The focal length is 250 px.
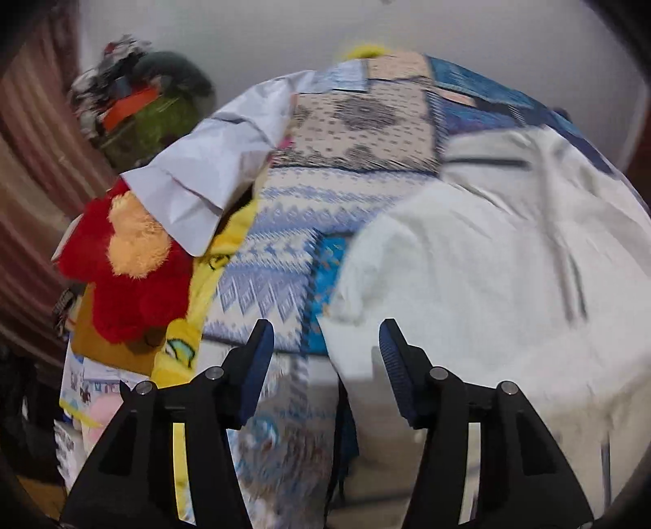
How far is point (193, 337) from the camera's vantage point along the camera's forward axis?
207 millimetres

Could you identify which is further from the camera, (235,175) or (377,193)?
(235,175)

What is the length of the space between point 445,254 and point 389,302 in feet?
0.213

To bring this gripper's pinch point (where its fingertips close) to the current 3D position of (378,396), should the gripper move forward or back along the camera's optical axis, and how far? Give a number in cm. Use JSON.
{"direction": "forward", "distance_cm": 2.7}

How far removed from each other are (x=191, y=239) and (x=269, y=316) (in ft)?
0.583

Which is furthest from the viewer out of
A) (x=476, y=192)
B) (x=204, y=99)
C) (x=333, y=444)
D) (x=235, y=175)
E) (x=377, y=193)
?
(x=204, y=99)

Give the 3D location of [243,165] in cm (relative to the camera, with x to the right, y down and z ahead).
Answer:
(-12.6, -14.9, 34.7)

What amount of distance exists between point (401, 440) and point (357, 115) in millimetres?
413

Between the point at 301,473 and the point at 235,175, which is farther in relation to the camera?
the point at 235,175

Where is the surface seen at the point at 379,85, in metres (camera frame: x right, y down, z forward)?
(0.101, -0.333, 0.375)

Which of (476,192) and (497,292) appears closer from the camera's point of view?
(497,292)

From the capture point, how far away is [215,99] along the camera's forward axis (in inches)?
44.15

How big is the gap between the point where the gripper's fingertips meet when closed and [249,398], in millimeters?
63

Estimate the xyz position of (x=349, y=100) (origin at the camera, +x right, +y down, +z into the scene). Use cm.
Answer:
(4.0, -27.2, 35.5)

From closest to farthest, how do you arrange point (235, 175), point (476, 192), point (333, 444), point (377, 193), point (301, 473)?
point (301, 473)
point (333, 444)
point (476, 192)
point (377, 193)
point (235, 175)

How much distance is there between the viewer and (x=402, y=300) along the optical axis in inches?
7.68

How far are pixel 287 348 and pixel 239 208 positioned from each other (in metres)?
0.221

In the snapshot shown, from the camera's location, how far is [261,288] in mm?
215

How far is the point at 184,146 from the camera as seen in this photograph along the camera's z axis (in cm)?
35.1

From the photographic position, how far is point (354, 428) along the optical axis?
16.7 centimetres

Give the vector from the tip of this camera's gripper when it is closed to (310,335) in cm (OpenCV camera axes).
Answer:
(-1.3, 2.7, 7.4)

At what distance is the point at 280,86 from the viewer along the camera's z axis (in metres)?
0.438

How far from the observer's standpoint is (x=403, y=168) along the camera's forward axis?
29.2 cm

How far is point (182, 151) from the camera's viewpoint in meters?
0.343

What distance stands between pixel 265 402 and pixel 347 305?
9.9cm

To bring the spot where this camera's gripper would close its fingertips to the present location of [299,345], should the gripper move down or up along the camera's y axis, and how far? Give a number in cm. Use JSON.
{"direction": "down", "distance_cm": 3.4}

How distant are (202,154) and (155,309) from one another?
0.252 metres
